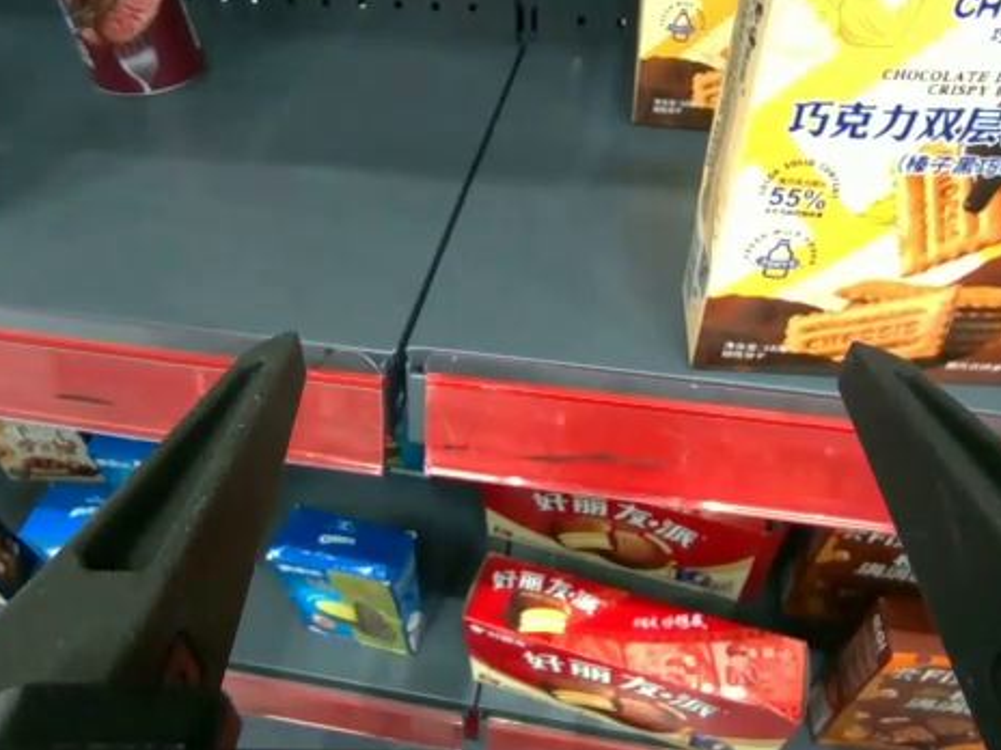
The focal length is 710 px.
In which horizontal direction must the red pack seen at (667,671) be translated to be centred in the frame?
left
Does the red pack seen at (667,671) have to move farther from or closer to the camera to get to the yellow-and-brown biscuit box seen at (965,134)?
closer
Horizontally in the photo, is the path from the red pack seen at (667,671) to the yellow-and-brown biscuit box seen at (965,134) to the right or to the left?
right
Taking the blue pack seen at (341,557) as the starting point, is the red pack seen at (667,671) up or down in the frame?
down
